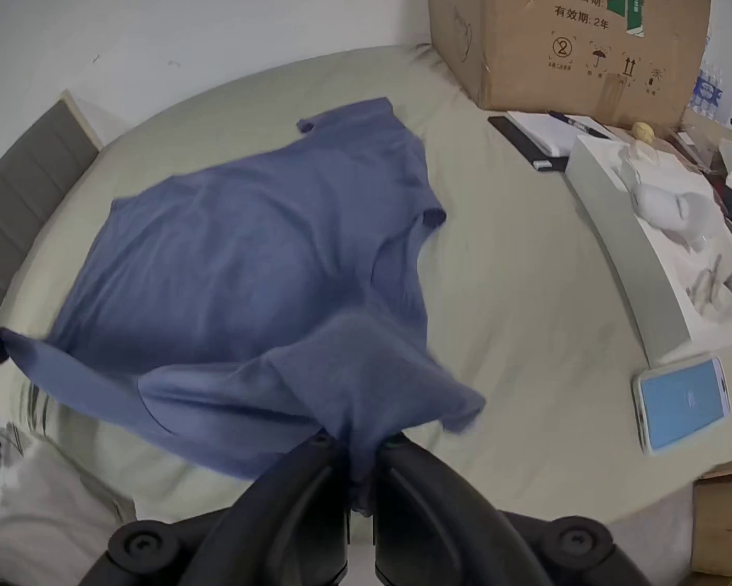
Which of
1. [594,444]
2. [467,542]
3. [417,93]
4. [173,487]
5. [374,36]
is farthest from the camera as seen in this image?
[374,36]

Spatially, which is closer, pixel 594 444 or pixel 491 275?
pixel 594 444

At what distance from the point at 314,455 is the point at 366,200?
0.295 metres

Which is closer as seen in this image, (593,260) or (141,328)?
(593,260)

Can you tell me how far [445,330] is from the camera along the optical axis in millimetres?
250

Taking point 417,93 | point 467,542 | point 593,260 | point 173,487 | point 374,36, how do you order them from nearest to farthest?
point 467,542 < point 173,487 < point 593,260 < point 417,93 < point 374,36

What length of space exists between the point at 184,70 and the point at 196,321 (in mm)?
1126

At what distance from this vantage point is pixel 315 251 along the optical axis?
303mm

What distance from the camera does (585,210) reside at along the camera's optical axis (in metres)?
0.301

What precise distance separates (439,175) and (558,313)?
0.728 feet

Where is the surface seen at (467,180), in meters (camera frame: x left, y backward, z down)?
(-0.128, -0.347, -0.141)

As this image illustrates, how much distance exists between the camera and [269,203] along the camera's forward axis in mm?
355

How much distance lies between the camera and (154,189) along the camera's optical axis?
0.454m

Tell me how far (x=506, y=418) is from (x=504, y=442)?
0.064 feet

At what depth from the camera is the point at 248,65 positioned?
817 millimetres

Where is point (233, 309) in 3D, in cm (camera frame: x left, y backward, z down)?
(13.8, -29.0, 1.7)

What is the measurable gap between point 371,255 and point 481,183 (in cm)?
17.9

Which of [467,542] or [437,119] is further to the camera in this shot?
[437,119]

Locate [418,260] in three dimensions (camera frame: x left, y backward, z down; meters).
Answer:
(-0.052, -0.292, -0.033)

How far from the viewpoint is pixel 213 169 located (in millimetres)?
430

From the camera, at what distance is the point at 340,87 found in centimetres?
57.4

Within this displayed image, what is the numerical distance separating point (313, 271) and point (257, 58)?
3.324 feet

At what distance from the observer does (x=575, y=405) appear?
19.6 cm
